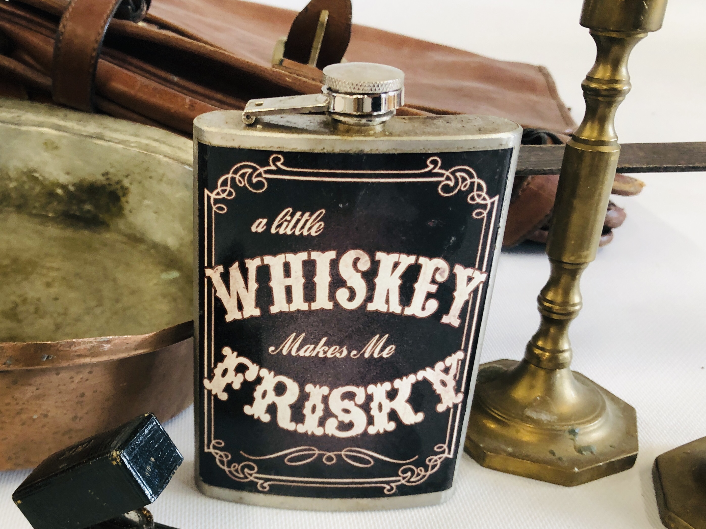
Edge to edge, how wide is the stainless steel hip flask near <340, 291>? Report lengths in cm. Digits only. 8.5
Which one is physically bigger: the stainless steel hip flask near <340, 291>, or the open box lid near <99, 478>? stainless steel hip flask
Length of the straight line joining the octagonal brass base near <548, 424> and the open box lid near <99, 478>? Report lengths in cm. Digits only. 17.0
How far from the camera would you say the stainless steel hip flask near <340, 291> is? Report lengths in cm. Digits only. 40.8
